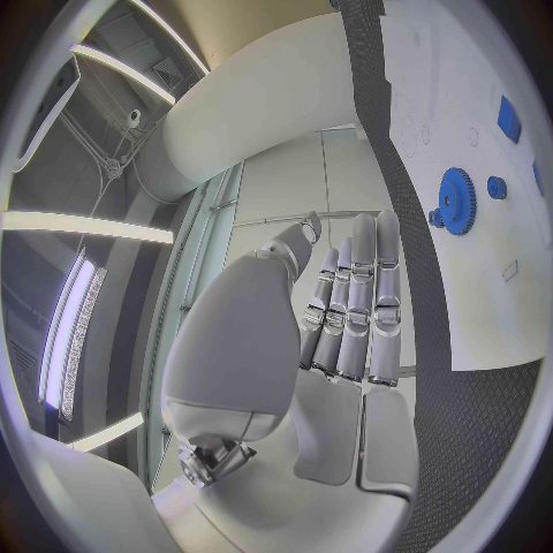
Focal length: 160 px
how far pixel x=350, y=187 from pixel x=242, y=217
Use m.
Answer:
I'd say 1.127 m.
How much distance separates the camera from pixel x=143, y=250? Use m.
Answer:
It's 1.525 m away.
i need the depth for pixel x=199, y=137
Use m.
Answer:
The depth is 1.178 m.
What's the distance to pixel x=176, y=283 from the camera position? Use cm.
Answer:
Around 163.1 cm.
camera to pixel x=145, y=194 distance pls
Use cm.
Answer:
149.3 cm, roughly.
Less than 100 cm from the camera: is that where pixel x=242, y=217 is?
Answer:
no
